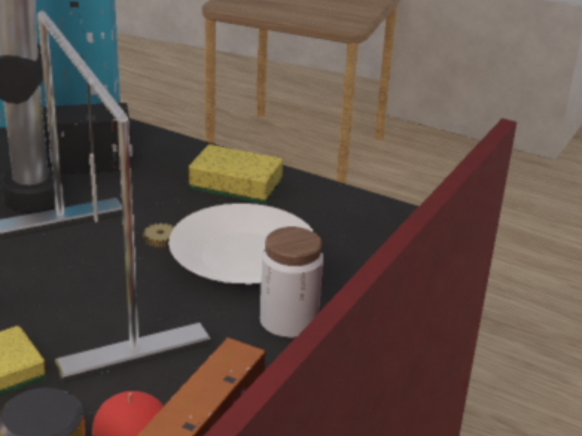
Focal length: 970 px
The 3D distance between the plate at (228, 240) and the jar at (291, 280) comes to 22.0 cm.
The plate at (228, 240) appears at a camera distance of 121.2 cm.
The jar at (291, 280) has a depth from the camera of 101.0 cm.
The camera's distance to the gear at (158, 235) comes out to 120.2 cm.
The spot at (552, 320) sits 216.1 cm from the camera.
